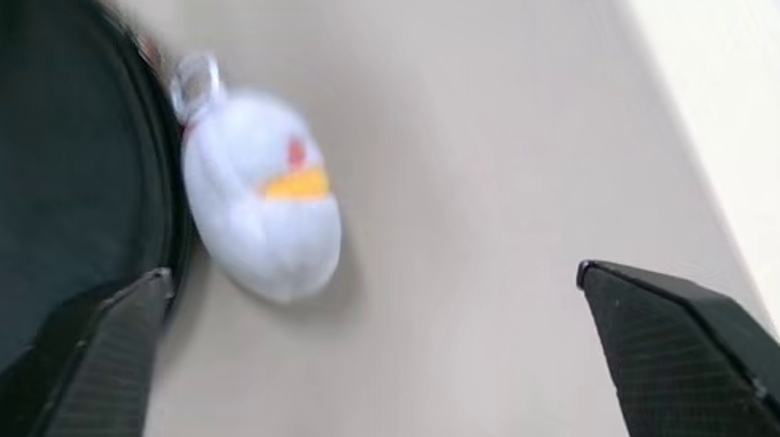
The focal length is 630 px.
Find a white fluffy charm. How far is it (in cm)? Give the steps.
Position in the image: (255, 177)
Endpoints: (188, 195), (320, 153)
Apparent size = √((320 − 188)² + (195 − 153)²) = 139 px
True size ≈ 4.6 cm
Depth = focal length × true size ÷ apparent size = 630 × 4.6 ÷ 139 = 20.8 cm
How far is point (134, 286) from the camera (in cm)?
9.2
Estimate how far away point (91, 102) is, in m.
0.218
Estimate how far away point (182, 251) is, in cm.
22.2
